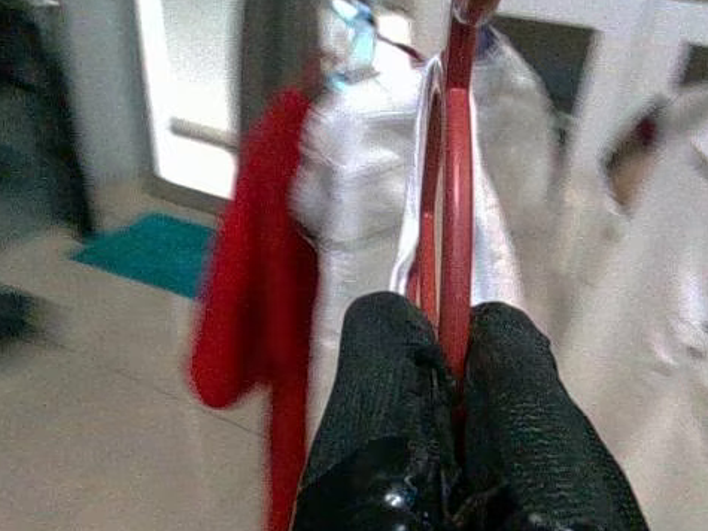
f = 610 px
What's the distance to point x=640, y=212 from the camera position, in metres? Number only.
0.605
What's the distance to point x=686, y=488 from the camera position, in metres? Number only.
0.586
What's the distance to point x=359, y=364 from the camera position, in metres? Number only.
0.076
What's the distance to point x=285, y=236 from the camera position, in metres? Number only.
0.512
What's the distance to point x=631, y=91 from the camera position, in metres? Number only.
0.864
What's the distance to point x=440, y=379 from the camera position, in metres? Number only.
0.074
